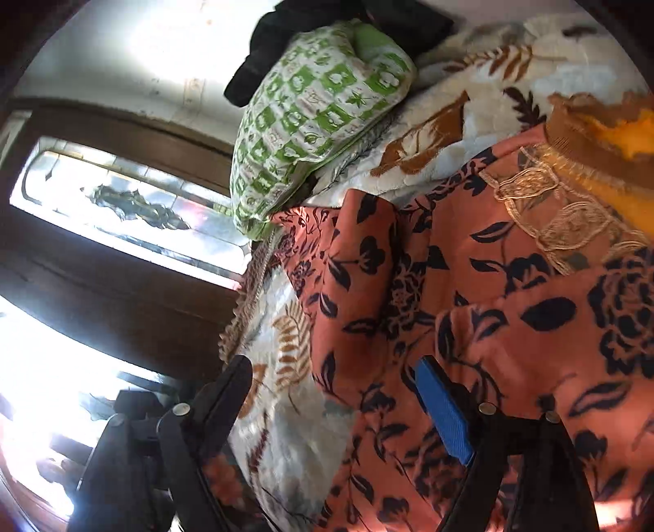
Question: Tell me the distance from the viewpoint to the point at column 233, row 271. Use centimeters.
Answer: around 96.8 centimeters

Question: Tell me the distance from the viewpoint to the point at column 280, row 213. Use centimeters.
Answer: around 45.4 centimeters

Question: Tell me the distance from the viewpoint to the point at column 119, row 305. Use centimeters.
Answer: around 69.6 centimeters

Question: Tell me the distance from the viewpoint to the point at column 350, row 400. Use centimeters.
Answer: around 18.1 centimeters

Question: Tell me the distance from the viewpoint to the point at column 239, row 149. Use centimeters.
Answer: around 39.8 centimeters

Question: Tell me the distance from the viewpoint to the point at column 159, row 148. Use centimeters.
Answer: around 75.5 centimeters

